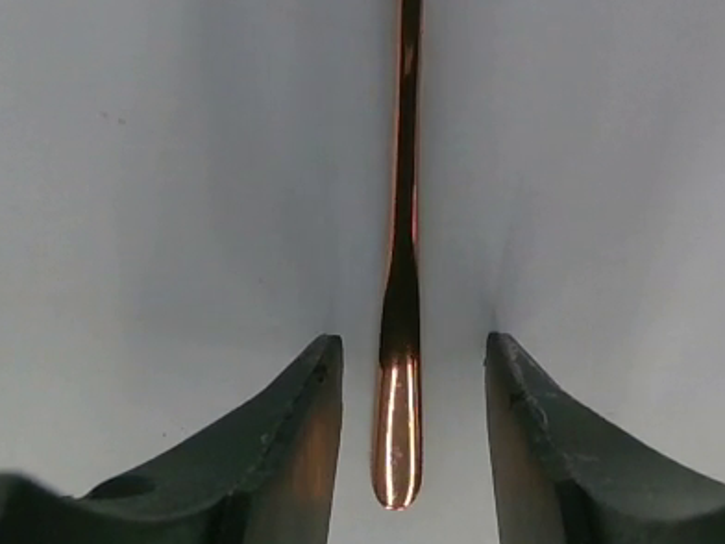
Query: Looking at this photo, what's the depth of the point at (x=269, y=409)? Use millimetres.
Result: 104
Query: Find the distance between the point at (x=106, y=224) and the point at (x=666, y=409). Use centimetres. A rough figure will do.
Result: 13
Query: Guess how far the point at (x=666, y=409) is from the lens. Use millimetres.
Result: 157
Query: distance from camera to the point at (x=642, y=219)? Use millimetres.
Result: 143
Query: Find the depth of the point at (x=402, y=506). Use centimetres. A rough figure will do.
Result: 17
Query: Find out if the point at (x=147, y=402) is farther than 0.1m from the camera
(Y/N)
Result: Y
